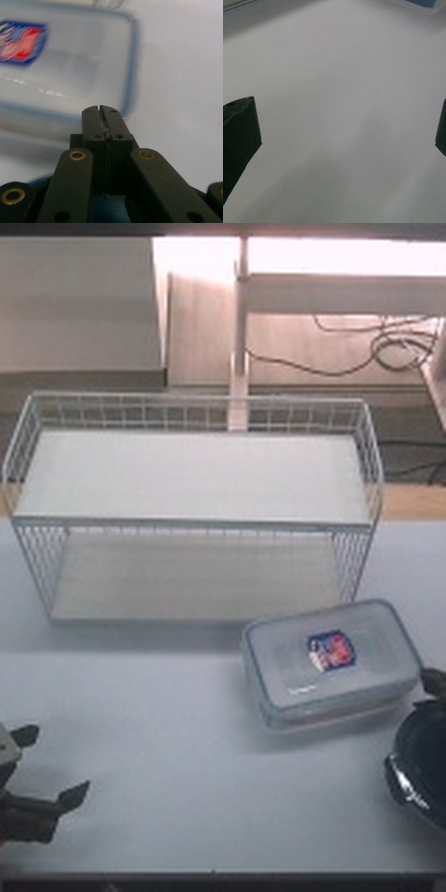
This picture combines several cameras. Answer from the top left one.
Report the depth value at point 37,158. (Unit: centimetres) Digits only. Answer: 18.6
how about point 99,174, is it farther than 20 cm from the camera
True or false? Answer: False.
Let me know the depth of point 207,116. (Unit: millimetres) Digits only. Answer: 228
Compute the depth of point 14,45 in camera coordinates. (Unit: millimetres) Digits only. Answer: 174
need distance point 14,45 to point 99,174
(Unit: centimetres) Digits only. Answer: 15.3
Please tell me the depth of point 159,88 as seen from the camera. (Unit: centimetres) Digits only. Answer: 23.8
